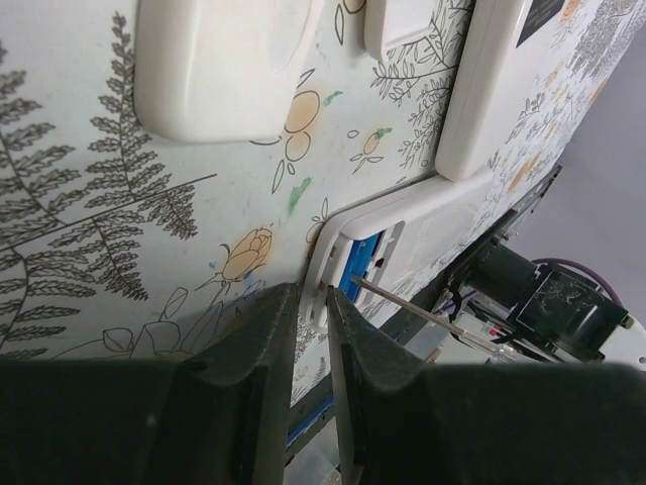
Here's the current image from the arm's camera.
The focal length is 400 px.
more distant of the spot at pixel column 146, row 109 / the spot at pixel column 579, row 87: the spot at pixel column 579, row 87
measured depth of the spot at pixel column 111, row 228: 0.08 m
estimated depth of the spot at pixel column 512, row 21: 0.13 m
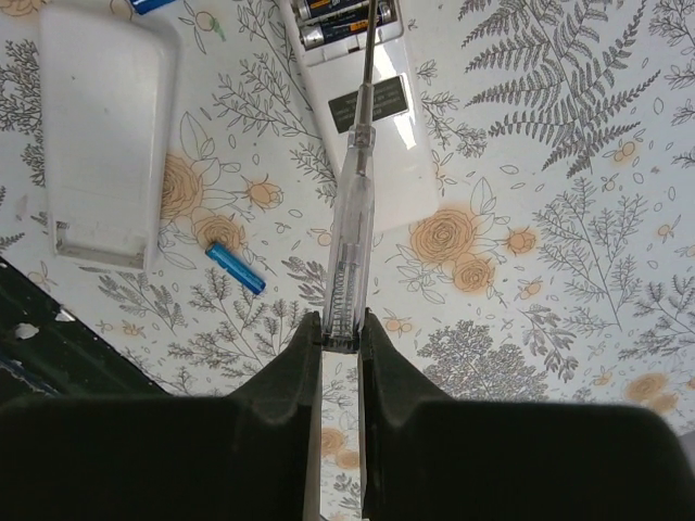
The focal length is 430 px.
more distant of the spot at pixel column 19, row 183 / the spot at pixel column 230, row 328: the spot at pixel column 230, row 328
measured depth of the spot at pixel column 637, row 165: 0.27 m
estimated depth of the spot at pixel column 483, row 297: 0.31 m
